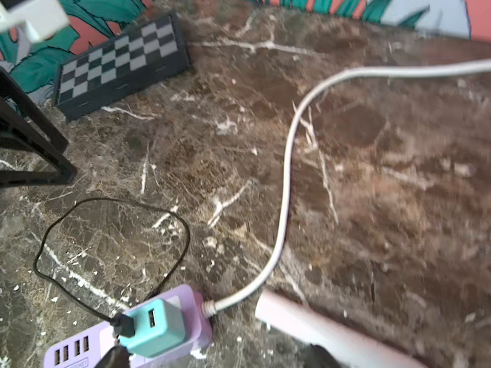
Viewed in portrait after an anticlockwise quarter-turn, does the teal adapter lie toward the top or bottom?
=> Bottom.
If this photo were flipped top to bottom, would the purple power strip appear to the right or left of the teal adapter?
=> Left.
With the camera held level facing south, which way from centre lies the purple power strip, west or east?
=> East.
